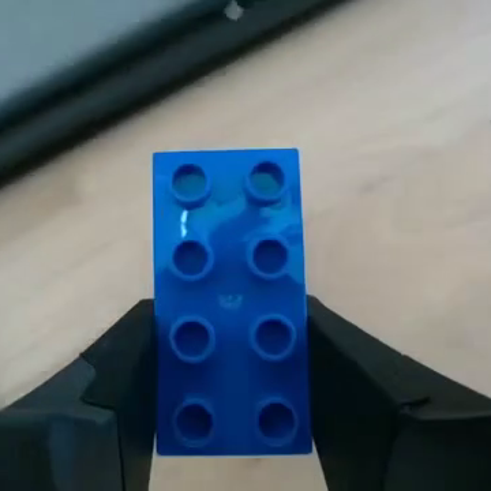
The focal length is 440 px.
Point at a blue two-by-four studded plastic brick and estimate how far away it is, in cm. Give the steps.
Location: (227, 191)
Edges: (226, 150), (234, 453)
Size in pixels = √((234 - 226)² + (453 - 150)²) = 303 px
Real size ≈ 6.3 cm
Depth = focal length · real size / size in pixels = 440 · 6.3 / 303 = 9.1 cm
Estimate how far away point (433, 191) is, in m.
0.155
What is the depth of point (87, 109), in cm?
15.0
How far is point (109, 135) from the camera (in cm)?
16.4
